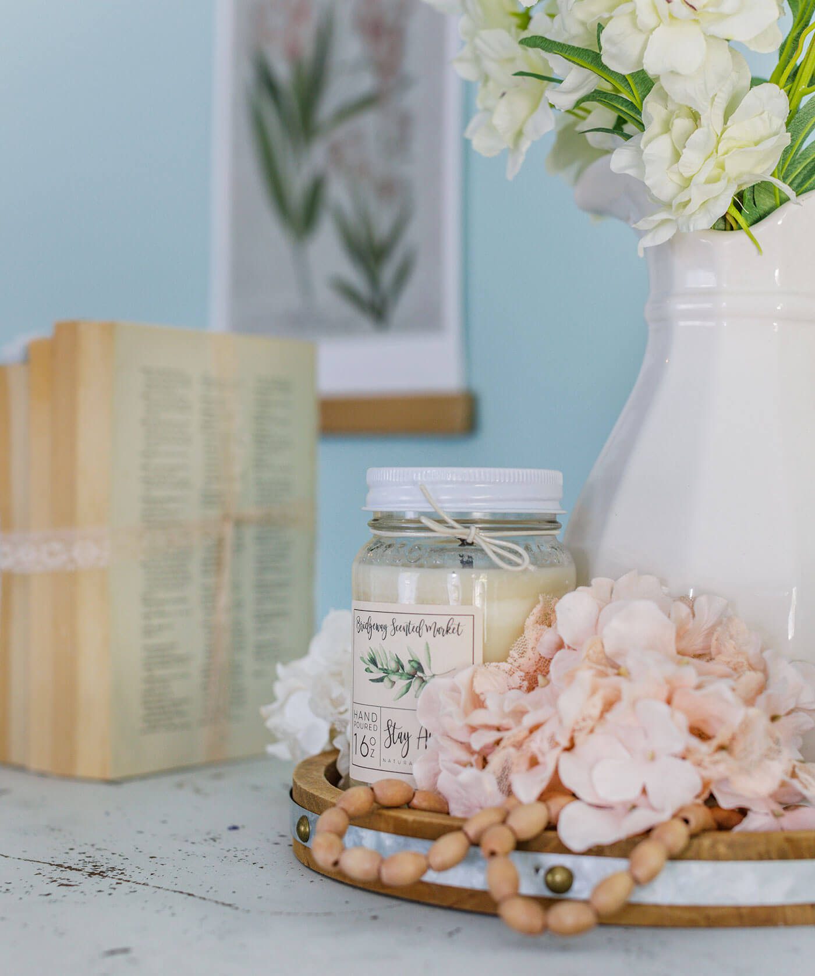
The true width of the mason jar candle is three inches.
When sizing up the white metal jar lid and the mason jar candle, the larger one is the mason jar candle.
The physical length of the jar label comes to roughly three inches.
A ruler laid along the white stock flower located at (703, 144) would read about three inches.
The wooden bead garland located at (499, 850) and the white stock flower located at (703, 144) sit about ten inches from each other.
